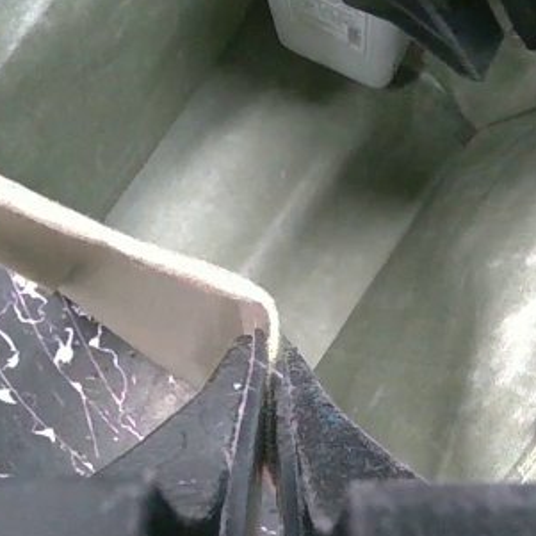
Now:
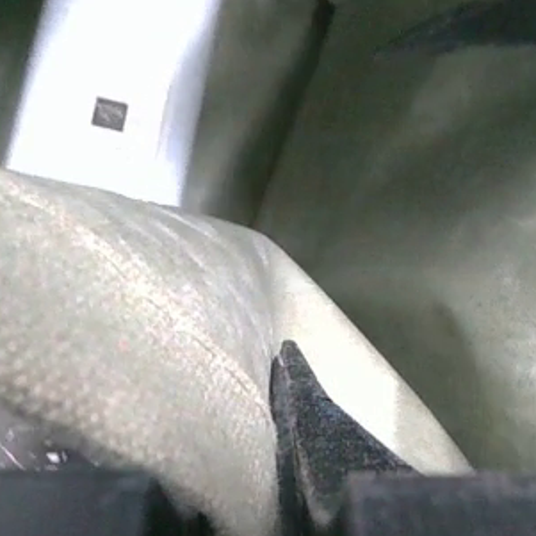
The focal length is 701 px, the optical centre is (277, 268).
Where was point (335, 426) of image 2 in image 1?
on the gripper
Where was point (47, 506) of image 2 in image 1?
on the gripper
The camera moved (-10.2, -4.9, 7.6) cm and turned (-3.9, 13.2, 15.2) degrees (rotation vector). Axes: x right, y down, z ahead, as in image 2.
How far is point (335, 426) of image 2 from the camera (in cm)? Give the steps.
Match in image 1: it moves with the camera, so can't triangulate
Estimated depth ≈ 9.6 cm
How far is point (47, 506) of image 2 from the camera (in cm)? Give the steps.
Match in image 1: it moves with the camera, so can't triangulate
Estimated depth ≈ 3.2 cm
